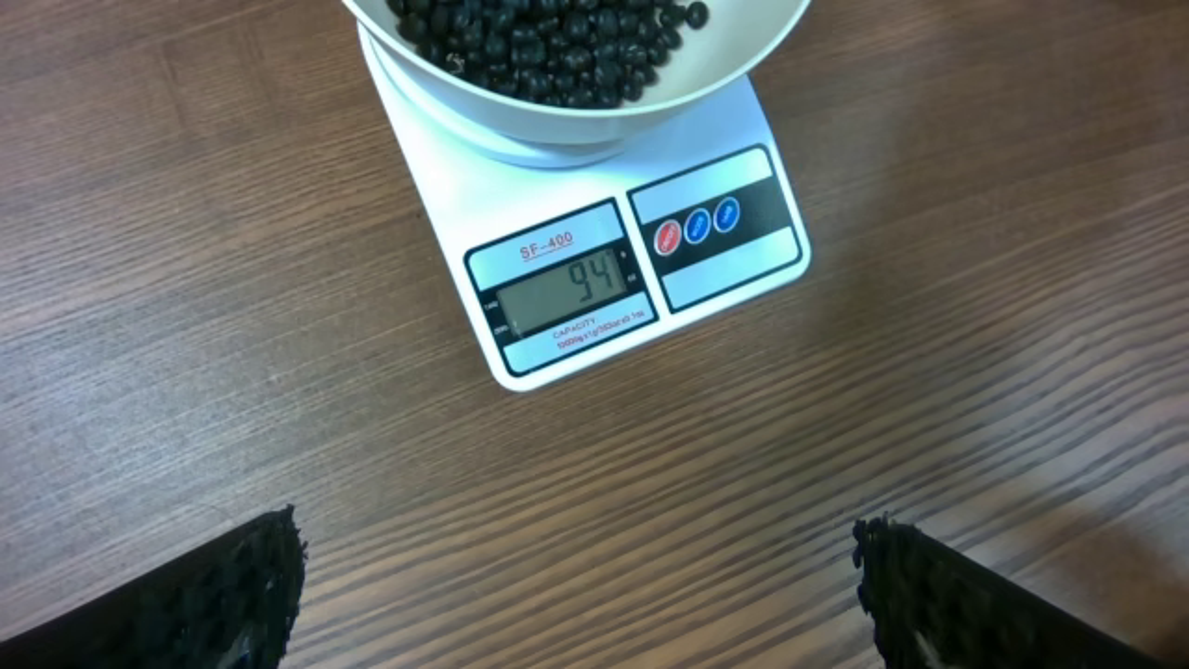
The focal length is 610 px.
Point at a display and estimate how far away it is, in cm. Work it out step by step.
Location: (580, 285)
Opposite edges: (506, 314), (618, 268)
Apparent span = √((618 - 506)² + (314 - 268)²) = 121 px
True span ≈ 5.0 cm
Distance = focal length · true span / apparent span = 610 · 5.0 / 121 = 25.2 cm
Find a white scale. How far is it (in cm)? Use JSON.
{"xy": [604, 248], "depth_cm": 25.2}
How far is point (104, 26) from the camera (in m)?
0.25
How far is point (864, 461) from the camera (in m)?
0.29
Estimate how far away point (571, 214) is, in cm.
24.9
